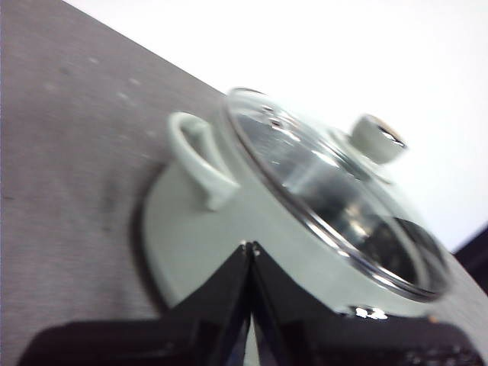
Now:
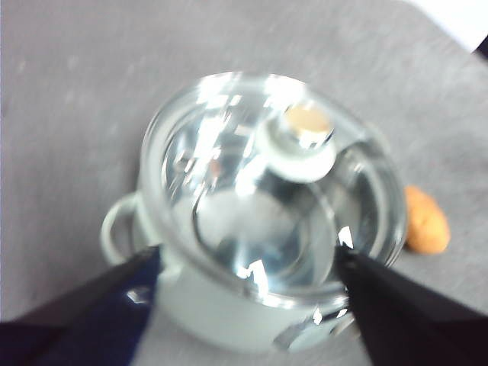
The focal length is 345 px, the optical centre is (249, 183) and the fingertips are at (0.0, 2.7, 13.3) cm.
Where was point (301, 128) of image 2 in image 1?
[386, 127]
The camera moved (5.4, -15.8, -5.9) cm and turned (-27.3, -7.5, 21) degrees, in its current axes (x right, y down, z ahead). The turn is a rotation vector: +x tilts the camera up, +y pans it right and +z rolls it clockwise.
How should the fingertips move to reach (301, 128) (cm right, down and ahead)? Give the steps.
Same point in image 1: (386, 127)
Lens distortion: small
Without the rotation = (386, 127) rotated by (27.3, 7.5, -21) degrees = (412, -161)
Parallax in y = -161 - 128 = -289 px
Pixels from centre = -161 - 183 = -344 px
Depth = (focal length · move down - pixels from centre · move ahead) / parallax = (345 · (-15.8) - (-344) · (-5.9)) / (-289) = (-5451 - 2029.6) / (-289) = -7480.6 / (-289) = 25.9 cm
Right of the camera = (x - centre x) · depth / focal length = (301 - 249) · 25.9 / 345 = 3.9 cm
Down from the camera = (y - centre y) · depth / focal length = (128 - 183) · 25.9 / 345 = -4.1 cm
From the fingertips = (right, down, depth) - fingertips = (3.9, -4.1, 25.9) - (0.0, 2.7, 13.3) = (3.9, -6.8, 12.6) cm
Is that point where the fingertips would close? no
